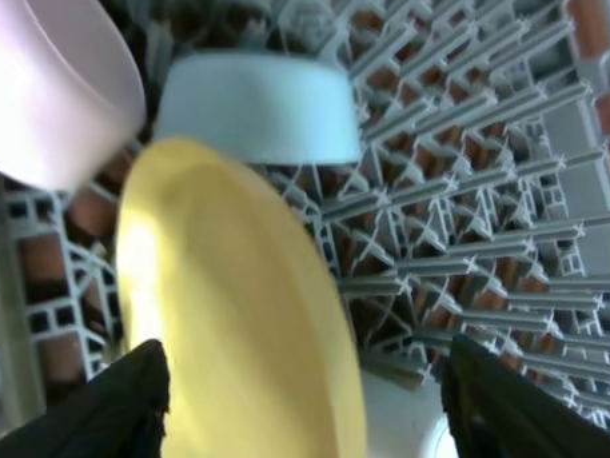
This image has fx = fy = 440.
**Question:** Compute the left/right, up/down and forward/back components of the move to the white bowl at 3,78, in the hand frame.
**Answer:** left by 11.2 centimeters, up by 5.2 centimeters, forward by 9.6 centimeters

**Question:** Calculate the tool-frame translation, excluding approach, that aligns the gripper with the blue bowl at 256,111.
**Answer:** left by 2.0 centimeters, up by 3.3 centimeters

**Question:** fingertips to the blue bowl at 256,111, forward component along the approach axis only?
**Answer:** about 12.9 centimeters

